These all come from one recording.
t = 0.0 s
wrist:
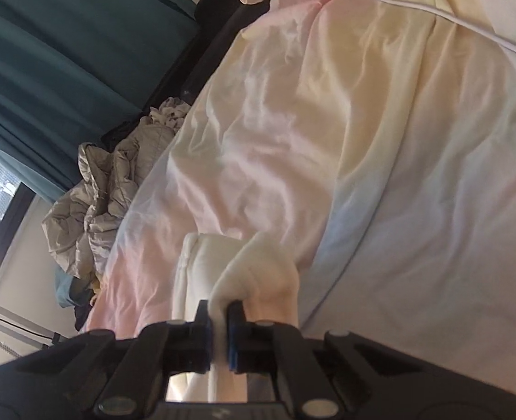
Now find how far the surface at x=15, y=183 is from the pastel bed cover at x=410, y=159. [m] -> 1.733 m
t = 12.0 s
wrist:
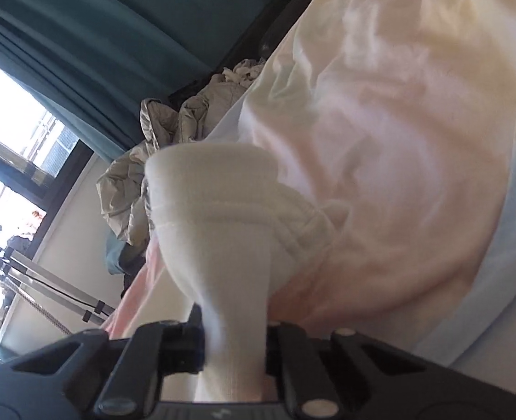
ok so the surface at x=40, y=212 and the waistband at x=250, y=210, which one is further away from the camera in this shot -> the surface at x=40, y=212
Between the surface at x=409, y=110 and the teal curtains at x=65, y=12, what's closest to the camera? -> the surface at x=409, y=110
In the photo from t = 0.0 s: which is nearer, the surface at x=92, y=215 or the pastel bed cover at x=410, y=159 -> the pastel bed cover at x=410, y=159
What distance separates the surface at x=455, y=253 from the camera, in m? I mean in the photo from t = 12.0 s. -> 0.143 m
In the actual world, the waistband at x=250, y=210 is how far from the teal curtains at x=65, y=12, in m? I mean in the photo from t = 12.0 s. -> 1.536 m
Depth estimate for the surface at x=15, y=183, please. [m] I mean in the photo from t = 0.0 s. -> 1.382 m
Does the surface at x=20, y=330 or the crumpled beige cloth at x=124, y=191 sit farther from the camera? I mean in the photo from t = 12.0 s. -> the surface at x=20, y=330
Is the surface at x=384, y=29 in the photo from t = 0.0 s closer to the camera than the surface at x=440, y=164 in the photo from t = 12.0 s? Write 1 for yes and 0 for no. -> 0
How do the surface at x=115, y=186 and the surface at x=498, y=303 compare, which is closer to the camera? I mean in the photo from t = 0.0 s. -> the surface at x=498, y=303
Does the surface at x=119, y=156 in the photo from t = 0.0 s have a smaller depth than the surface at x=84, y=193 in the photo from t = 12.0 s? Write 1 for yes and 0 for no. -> 1
